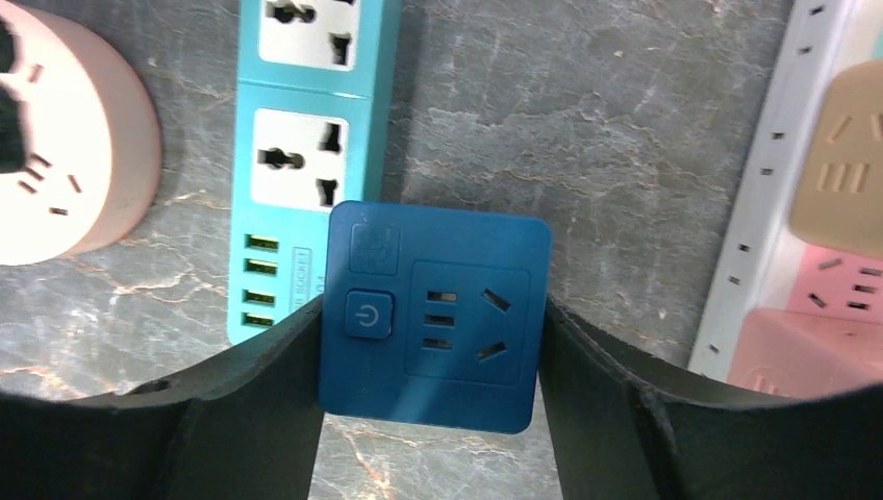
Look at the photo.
Would a coin placed midway between the teal power strip socket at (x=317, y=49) and the white power strip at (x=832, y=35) be on the left of the white power strip in the photo?
yes

Which way should I slide the crop box to centre the white power strip, left or right?
right

